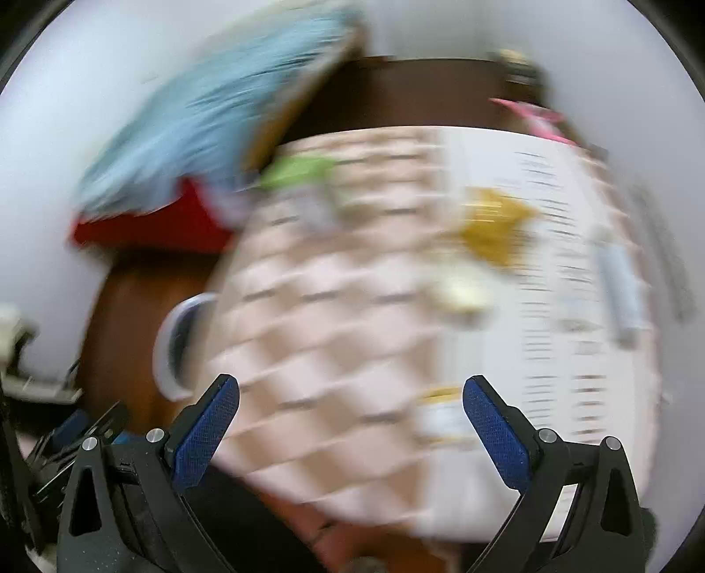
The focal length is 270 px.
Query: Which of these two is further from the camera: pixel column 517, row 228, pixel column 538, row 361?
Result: Pixel column 517, row 228.
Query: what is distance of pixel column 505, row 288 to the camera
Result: About 24.7 centimetres.
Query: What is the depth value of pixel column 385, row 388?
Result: About 24.0 centimetres.
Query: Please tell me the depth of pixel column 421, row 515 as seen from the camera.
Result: About 17.8 centimetres.
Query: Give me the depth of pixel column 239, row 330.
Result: About 31.3 centimetres.
